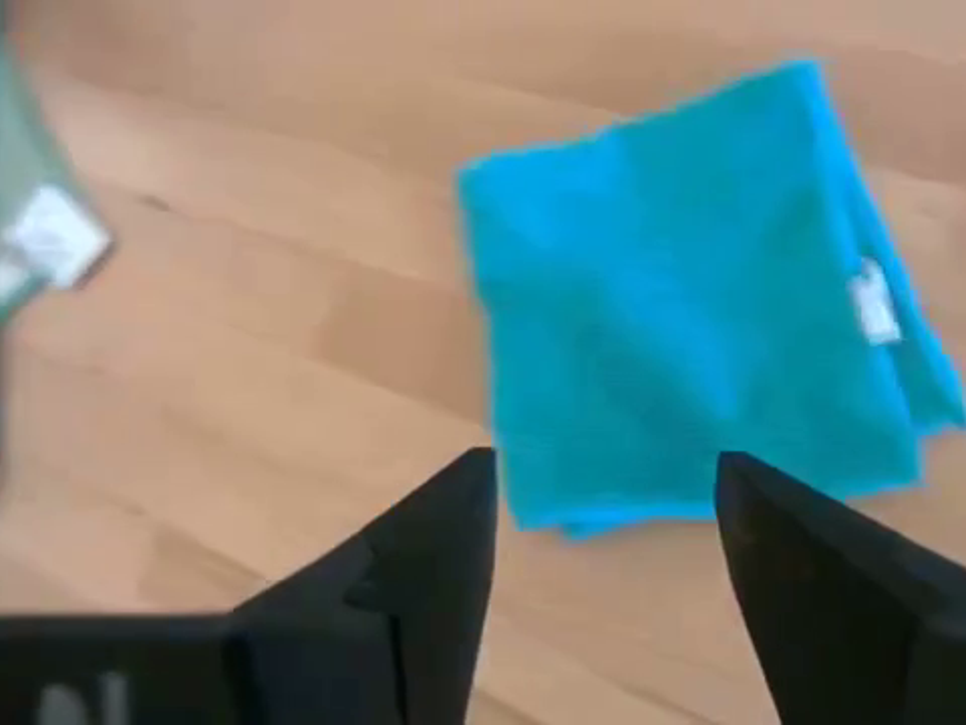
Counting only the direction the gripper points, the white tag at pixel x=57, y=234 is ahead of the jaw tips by 24.2 cm.
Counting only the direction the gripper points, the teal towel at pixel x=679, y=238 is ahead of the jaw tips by 15.7 cm.
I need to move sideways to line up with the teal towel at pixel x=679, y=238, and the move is 3.8 cm to the right.
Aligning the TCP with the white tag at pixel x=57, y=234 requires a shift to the left.
